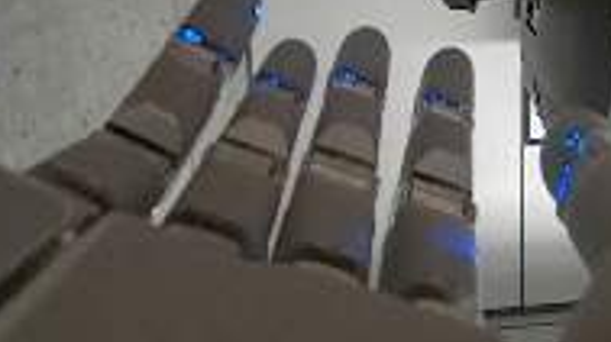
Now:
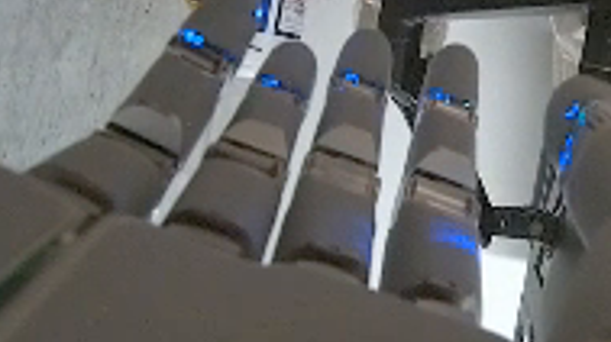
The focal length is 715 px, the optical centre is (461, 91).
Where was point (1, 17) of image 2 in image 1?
out of view
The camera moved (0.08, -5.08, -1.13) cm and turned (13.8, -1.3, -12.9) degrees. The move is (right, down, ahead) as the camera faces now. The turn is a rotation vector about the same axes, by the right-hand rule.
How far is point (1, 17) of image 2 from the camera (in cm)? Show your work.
In image 1: out of view, so can't triangulate
Depth ≈ 66.1 cm
